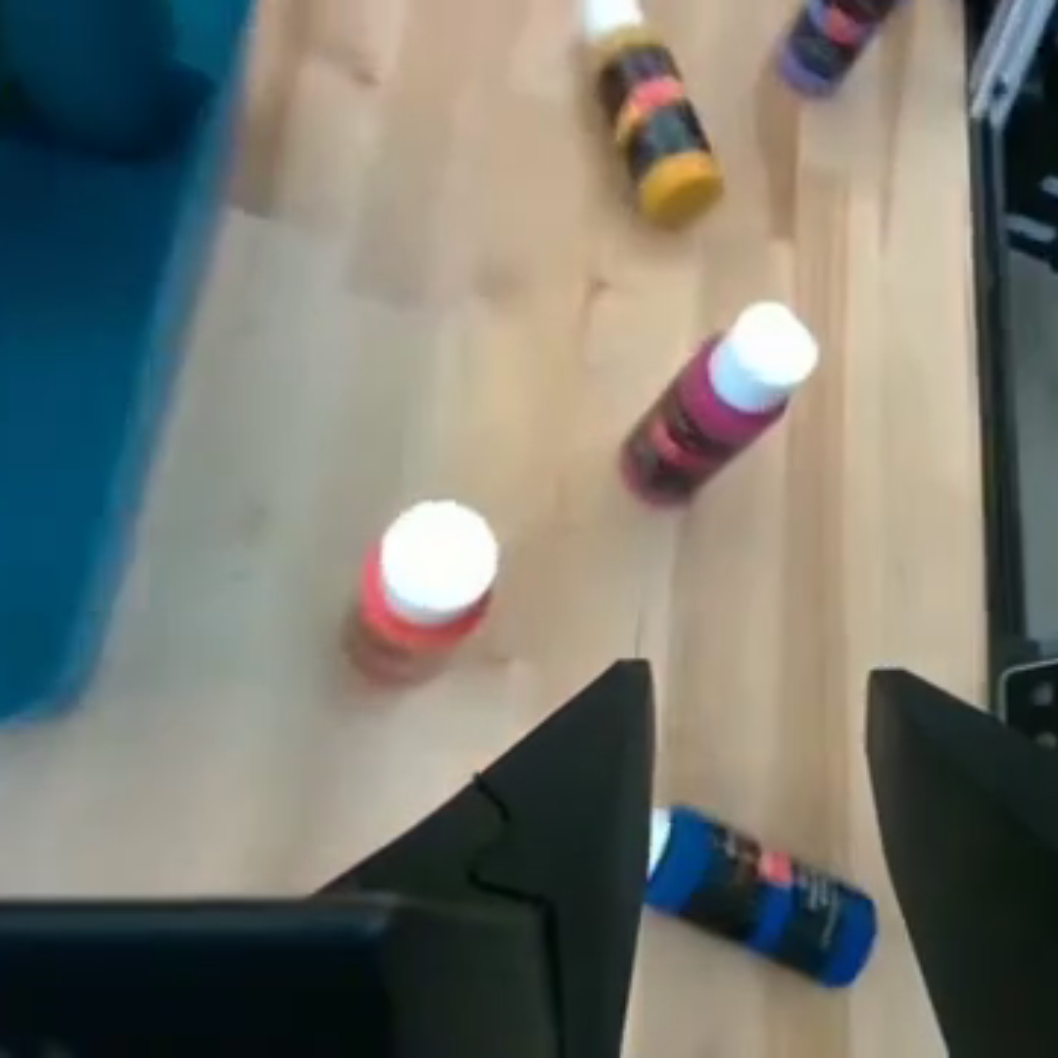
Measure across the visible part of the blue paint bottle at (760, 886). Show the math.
Real size ≈ 2.7 cm
Edges: (736, 942), (776, 853)
Apparent size = √((776 - 736)² + (942 - 853)²) = 98 px
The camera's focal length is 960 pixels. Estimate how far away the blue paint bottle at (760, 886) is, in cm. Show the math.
Distance from the camera = focal length × real size / apparent size = 960 × 2.7 / 98 = 26.4 cm
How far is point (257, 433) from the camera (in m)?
0.27
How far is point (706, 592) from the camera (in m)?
0.30
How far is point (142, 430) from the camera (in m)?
0.24
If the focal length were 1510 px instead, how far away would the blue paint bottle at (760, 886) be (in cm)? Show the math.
Distance from the camera = focal length × real size / apparent size = 1510 × 2.7 / 98 = 41.6 cm
